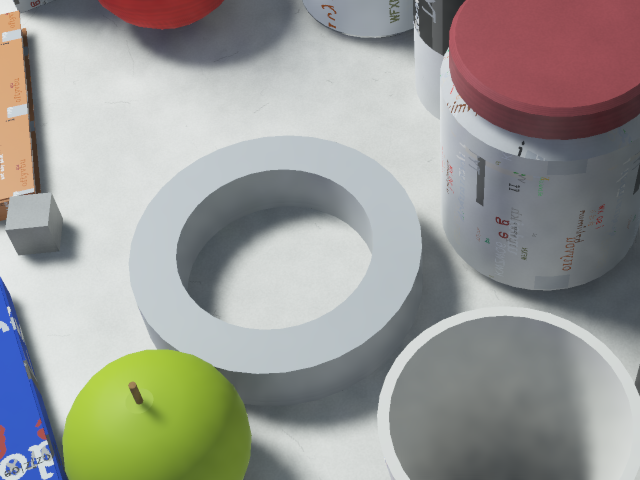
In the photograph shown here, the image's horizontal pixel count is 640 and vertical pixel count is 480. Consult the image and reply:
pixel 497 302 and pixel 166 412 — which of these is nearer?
pixel 166 412

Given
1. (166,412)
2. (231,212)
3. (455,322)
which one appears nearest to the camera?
(455,322)

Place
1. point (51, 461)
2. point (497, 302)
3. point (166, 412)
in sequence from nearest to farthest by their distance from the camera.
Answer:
point (166, 412)
point (51, 461)
point (497, 302)

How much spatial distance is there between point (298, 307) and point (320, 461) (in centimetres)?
6.7

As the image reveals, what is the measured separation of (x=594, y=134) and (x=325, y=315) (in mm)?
115

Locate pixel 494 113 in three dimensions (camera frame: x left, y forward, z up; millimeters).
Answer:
(-57, 364, 41)

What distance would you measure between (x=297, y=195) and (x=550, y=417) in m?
0.170

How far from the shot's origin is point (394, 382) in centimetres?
29.3

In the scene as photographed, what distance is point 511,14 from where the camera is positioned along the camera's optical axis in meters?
0.380

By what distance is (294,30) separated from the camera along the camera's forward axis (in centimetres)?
53.4

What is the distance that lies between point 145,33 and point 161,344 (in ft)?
0.623

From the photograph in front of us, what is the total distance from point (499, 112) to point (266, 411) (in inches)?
5.50

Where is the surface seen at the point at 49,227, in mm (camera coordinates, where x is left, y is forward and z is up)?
(110, 454, 5)

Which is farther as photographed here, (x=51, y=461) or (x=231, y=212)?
(x=231, y=212)

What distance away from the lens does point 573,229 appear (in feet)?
1.298

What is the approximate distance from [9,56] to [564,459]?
32.5 centimetres

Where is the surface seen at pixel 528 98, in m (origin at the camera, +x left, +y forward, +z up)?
(-0.067, 0.357, 0.045)

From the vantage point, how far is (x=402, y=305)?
16.03 inches

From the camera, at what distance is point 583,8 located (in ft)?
1.244

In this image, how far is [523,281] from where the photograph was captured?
1.389ft

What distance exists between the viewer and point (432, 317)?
0.430 m

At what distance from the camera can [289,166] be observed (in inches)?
17.74

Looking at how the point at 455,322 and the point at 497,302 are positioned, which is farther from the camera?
the point at 497,302
